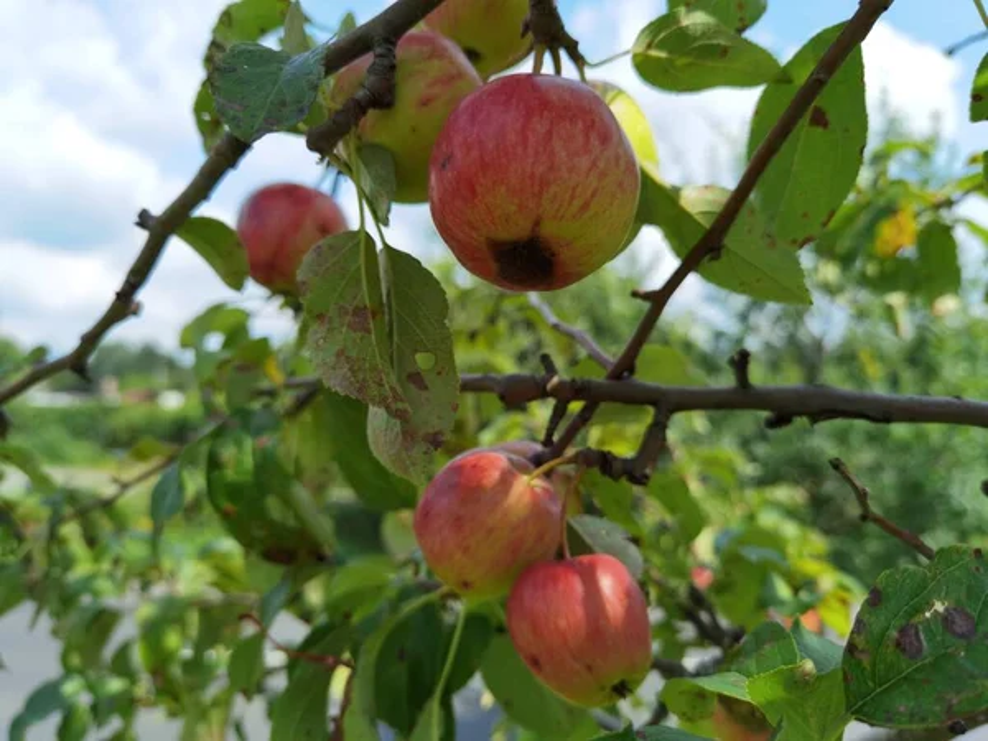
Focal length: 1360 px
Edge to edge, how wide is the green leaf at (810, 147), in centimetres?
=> About 3.9 cm
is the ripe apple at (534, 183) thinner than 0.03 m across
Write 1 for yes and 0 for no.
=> 0
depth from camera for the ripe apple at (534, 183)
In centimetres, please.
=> About 37.4 cm
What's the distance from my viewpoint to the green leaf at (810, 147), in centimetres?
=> About 46.1 cm
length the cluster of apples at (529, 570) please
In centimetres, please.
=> About 9.9 cm
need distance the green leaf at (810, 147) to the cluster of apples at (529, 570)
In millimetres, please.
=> About 173 mm
